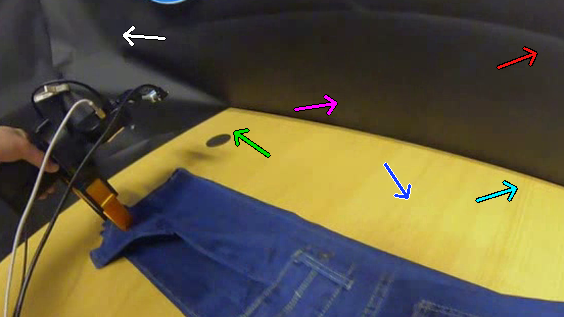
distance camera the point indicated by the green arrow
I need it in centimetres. Around 69.9 cm.
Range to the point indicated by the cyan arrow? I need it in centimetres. Around 37.1 cm.
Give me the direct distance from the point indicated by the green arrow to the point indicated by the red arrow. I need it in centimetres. Somewhere around 57.5 cm.
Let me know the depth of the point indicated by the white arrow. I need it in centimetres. Somewhere near 75.6 cm.
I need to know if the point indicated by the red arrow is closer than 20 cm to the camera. No.
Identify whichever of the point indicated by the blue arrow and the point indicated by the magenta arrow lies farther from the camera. The point indicated by the magenta arrow, by depth.
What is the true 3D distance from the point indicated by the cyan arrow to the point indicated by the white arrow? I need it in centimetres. roughly 94.3 cm
